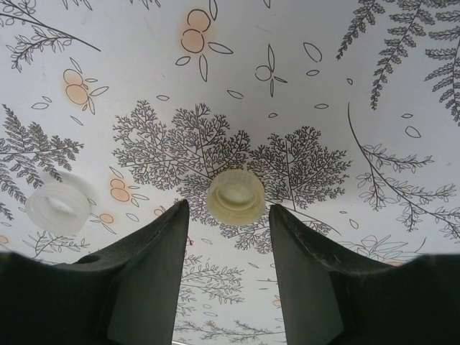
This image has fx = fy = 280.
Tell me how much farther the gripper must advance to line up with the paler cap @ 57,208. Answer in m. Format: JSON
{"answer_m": 0.007}
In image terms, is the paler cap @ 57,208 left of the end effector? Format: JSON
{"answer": true}
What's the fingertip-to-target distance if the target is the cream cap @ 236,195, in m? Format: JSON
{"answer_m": 0.009}
